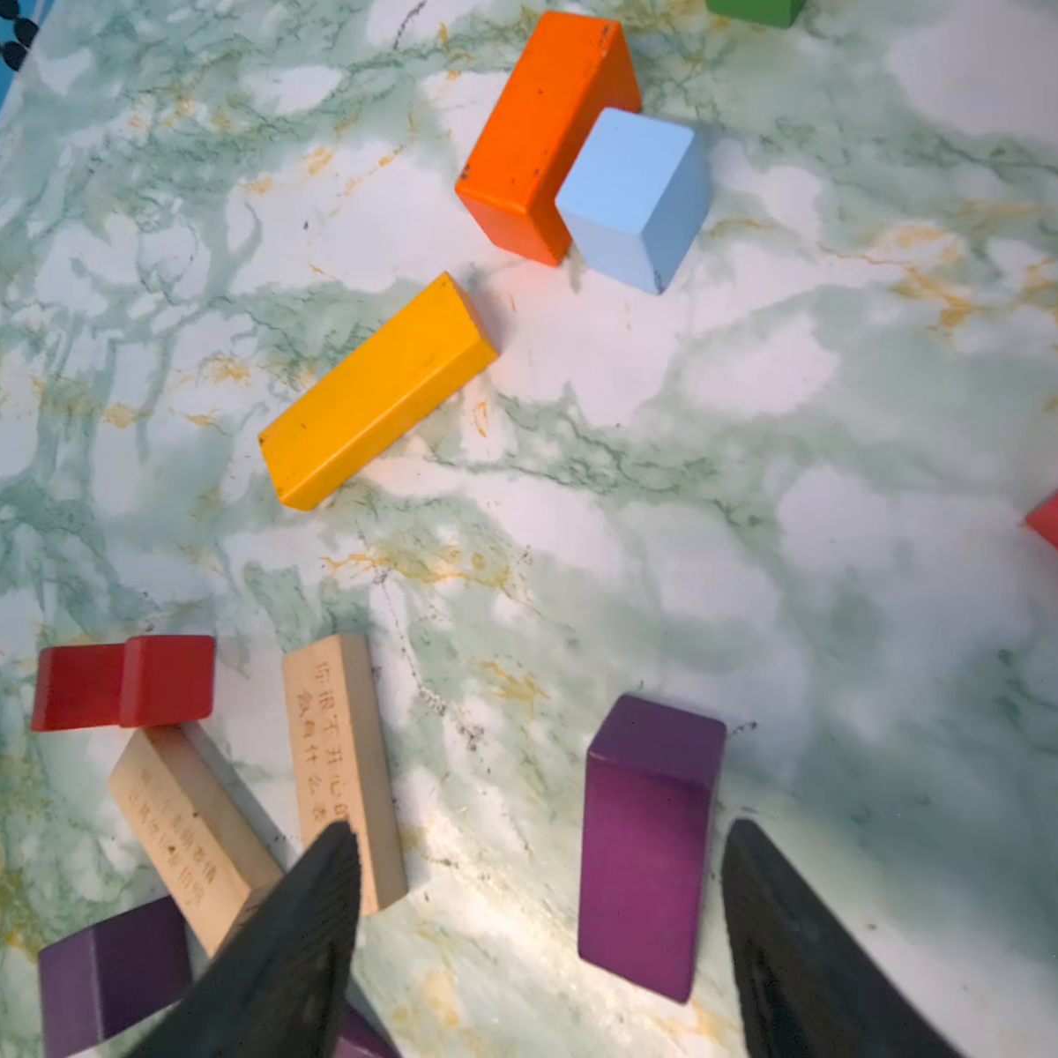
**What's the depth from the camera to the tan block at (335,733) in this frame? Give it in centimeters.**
18.0 centimeters

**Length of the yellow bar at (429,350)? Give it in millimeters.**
88 millimeters

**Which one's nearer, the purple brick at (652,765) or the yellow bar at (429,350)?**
The purple brick

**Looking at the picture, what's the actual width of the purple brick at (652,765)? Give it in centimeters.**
2.9 centimeters

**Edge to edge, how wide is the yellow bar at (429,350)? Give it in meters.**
0.031 meters

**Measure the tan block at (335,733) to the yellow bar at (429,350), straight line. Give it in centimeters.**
11.6 centimeters

